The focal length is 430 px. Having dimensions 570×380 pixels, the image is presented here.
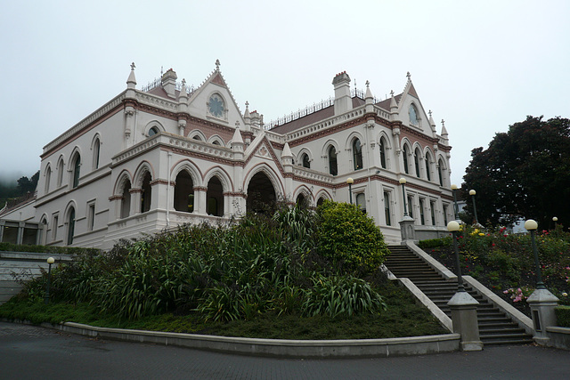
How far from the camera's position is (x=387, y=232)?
94.3 feet

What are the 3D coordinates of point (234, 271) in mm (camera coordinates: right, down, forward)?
(-1493, 2431, 12672)

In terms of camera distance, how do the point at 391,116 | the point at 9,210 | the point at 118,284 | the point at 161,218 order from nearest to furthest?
the point at 118,284
the point at 161,218
the point at 391,116
the point at 9,210

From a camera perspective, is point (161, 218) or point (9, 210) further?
point (9, 210)

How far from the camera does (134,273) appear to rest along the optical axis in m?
13.5

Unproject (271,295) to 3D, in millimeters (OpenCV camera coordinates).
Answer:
(-392, 3013, 12141)

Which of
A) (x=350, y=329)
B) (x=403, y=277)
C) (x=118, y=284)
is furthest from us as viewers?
(x=403, y=277)

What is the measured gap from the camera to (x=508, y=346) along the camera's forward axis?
10.7 meters

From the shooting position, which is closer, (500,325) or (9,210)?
(500,325)

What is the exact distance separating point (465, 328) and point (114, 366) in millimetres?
7883

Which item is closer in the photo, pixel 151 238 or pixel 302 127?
pixel 151 238

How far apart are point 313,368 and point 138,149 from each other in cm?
1838

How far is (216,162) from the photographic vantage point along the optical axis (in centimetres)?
2398

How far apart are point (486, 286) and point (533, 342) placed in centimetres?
376

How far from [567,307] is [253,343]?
7.89 m

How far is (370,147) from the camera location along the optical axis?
97.9ft

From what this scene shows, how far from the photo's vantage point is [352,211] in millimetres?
15531

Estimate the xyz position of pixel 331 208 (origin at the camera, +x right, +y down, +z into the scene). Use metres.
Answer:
(1.72, 0.69, 15.68)

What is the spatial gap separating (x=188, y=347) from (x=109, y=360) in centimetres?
215

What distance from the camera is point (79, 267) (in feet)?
58.5

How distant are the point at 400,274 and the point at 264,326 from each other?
25.1 feet

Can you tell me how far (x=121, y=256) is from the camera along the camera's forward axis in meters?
16.2

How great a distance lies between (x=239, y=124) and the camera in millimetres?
28359
